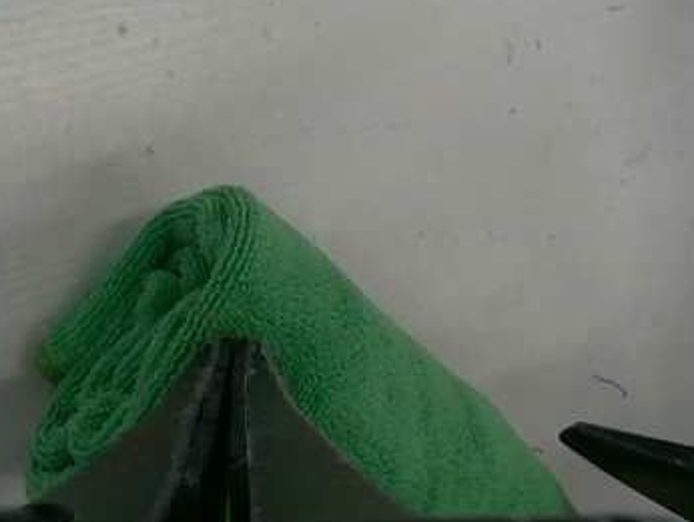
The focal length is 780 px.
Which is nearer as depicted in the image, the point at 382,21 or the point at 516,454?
the point at 516,454

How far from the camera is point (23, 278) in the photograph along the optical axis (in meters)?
0.178

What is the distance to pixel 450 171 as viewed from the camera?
25.7 centimetres

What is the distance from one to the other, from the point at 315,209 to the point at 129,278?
0.066 m

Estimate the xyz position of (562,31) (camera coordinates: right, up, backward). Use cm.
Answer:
(7.8, 8.3, -28.6)

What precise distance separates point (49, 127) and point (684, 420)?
0.942 feet

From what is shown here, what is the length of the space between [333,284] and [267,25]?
8.9 cm

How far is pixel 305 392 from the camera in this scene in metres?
0.152

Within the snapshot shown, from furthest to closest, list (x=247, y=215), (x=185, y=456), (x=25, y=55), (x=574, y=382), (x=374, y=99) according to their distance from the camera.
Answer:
(x=574, y=382) → (x=374, y=99) → (x=25, y=55) → (x=247, y=215) → (x=185, y=456)

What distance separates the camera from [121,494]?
78 millimetres

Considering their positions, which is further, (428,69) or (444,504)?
(428,69)

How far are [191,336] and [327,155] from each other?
0.323 ft

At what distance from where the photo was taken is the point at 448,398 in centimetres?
17.6

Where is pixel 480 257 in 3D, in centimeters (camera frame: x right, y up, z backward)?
(4.4, 0.1, -26.7)

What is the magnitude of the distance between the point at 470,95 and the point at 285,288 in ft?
0.439

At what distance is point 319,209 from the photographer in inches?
8.94

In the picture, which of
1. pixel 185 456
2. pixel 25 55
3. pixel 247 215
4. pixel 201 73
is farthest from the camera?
pixel 201 73

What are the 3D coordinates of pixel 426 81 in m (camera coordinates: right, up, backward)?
(0.025, 0.057, -0.248)

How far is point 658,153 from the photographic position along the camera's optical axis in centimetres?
32.5

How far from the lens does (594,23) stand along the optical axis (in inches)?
11.67

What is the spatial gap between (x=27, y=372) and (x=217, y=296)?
0.065 meters

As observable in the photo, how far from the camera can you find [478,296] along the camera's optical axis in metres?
0.267
